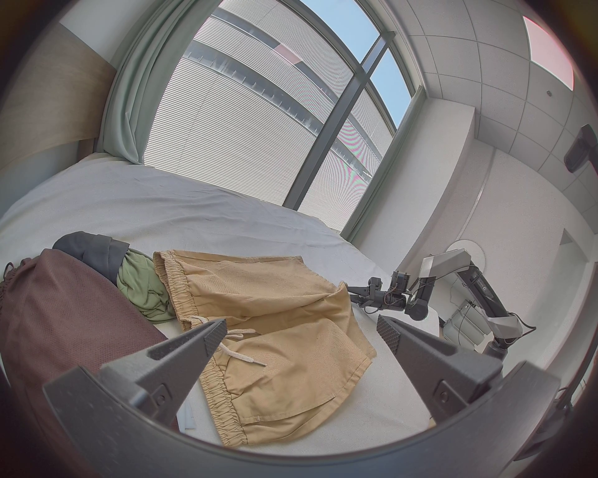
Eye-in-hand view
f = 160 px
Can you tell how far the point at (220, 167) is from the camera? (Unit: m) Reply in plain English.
1.06 m.
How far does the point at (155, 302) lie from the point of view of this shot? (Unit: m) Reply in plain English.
About 0.18 m from the camera.
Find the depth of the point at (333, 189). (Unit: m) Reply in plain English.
1.77 m or so.
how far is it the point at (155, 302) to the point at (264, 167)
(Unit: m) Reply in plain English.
I'd say 1.31 m.
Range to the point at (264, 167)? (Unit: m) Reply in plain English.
Approximately 1.28 m.
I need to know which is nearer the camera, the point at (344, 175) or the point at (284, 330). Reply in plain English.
That's the point at (284, 330).
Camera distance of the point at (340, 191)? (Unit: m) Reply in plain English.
The camera is 1.86 m from the point at (340, 191).
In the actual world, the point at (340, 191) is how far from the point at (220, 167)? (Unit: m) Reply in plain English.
It comes to 1.35 m.
